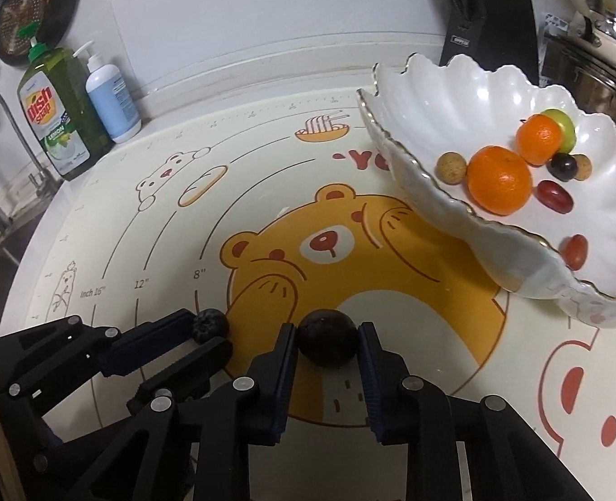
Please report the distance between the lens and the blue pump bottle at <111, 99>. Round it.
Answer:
30 centimetres
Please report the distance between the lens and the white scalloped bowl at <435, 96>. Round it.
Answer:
21 centimetres
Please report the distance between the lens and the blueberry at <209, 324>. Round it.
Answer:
13 centimetres
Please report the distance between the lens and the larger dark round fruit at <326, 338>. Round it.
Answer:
11 centimetres
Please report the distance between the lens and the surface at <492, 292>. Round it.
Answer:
13 centimetres
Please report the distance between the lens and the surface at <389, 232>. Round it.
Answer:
17 centimetres
